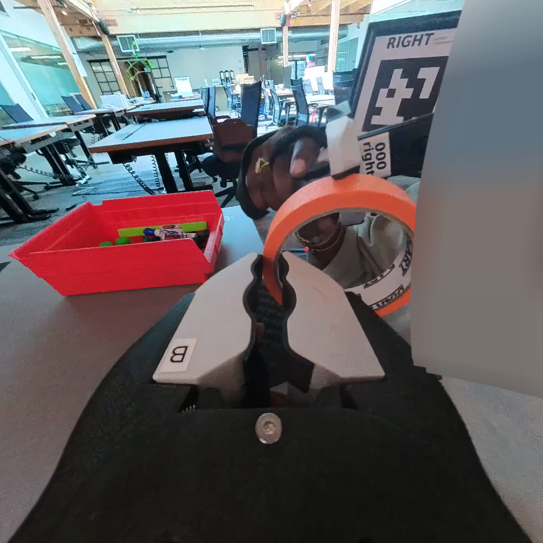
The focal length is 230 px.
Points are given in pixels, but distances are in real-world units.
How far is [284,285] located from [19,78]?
767.8cm

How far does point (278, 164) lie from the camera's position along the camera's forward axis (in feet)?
0.634

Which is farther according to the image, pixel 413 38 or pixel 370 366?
pixel 413 38

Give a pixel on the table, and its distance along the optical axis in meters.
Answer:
[58,338], 0.345 meters

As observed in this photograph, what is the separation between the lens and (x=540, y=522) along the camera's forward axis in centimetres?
15.2

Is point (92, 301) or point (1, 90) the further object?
point (1, 90)

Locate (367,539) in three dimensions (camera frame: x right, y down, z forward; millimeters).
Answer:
(15, 43, 36)

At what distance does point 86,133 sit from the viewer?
4.409 metres

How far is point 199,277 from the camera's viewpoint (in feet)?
1.332

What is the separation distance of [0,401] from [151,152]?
5.292ft

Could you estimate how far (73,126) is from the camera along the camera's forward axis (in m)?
3.269

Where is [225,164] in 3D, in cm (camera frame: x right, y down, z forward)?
(-40.2, -93.3, 199.1)

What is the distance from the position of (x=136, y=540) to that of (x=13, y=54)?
8.056 metres

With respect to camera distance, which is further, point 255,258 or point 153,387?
point 255,258

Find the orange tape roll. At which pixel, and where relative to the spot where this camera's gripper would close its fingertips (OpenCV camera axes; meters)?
(338, 194), offset (0.031, -0.025, -0.040)

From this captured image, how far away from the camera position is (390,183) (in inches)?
4.42

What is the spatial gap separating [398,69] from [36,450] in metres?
0.905

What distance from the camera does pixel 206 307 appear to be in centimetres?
8.7

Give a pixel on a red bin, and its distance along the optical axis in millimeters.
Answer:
(96, 264), 366 millimeters

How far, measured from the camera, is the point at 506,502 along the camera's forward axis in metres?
0.160
